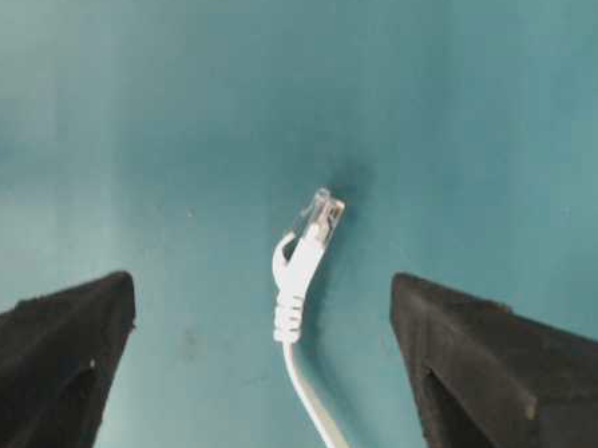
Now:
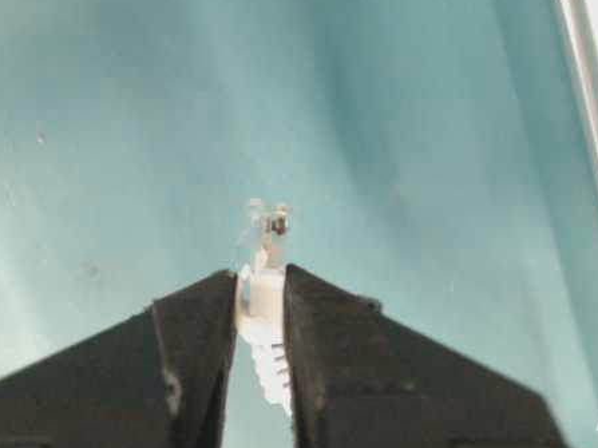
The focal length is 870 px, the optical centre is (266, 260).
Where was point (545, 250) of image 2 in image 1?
out of view
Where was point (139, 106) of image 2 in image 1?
[276, 223]
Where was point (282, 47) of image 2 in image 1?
[415, 214]
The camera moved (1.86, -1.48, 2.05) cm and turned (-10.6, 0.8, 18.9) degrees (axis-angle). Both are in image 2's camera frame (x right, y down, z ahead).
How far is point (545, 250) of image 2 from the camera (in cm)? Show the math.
In image 1: out of view, so can't triangulate
Estimated depth ≈ 20.0 cm
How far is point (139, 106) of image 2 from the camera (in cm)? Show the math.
In image 1: (276, 223)
Lens distortion: small
Without the rotation = (276, 223) rotated by (10.6, -0.8, -18.9) degrees = (224, 62)
Parallax in x = 224 − 139 = 85 px
Pixels from centre = 224 − 266 = -42 px
Depth = (focal length × move right − pixels from centre × move ahead) ÷ parallax = (870 × 1.86 − (-42) × 2.05) ÷ 85 = (1618.2 − (-86.1)) ÷ 85 = 1704.3 ÷ 85 = 20.1 cm
